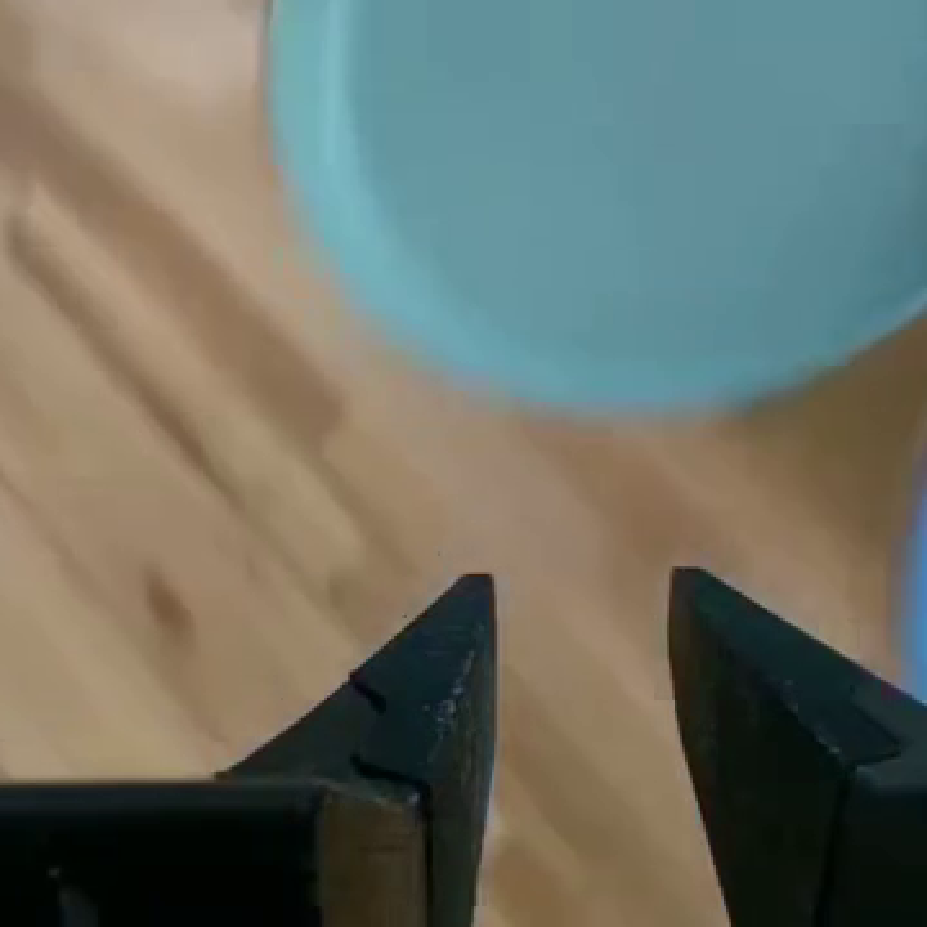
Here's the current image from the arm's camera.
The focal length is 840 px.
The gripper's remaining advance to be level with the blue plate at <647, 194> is 122 millimeters.
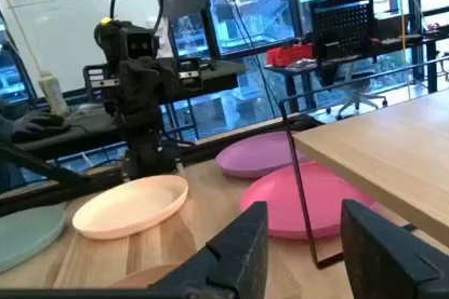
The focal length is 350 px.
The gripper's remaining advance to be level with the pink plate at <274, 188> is 404 millimeters.
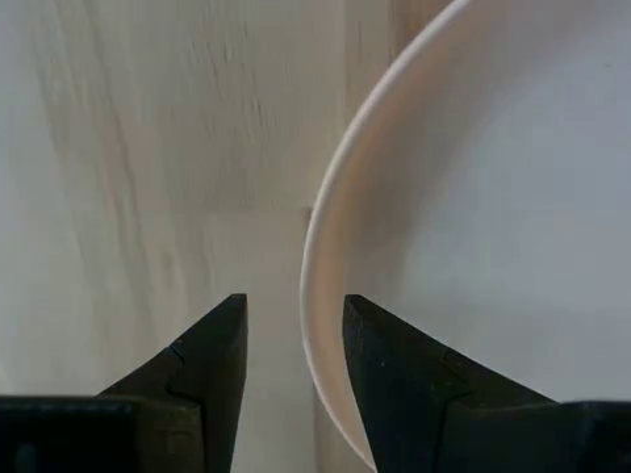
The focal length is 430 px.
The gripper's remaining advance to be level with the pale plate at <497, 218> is 19 millimeters.
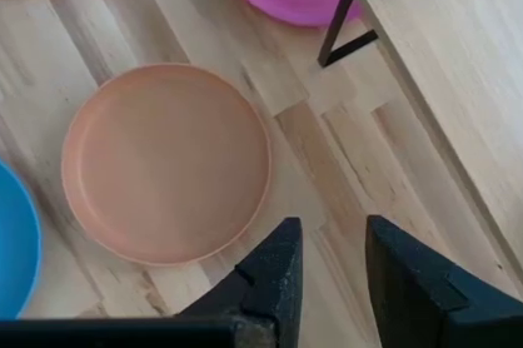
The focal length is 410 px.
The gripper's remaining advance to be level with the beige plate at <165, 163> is 269 millimeters.
